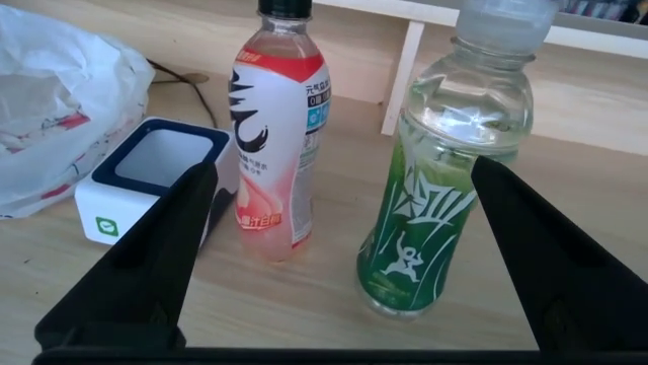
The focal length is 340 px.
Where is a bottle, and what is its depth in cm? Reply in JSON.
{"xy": [279, 82], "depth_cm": 18.9}
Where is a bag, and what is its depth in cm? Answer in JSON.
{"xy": [75, 76], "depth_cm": 44.6}
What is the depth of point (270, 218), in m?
0.25
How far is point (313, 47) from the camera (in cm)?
19.9
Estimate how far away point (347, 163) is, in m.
0.42
